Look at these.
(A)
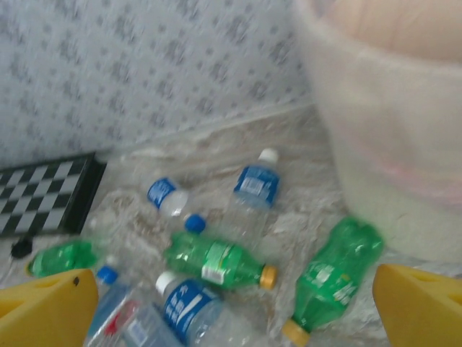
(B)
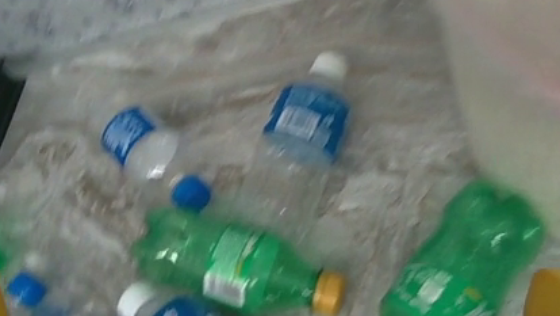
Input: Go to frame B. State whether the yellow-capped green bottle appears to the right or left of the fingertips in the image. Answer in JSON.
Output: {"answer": "right"}
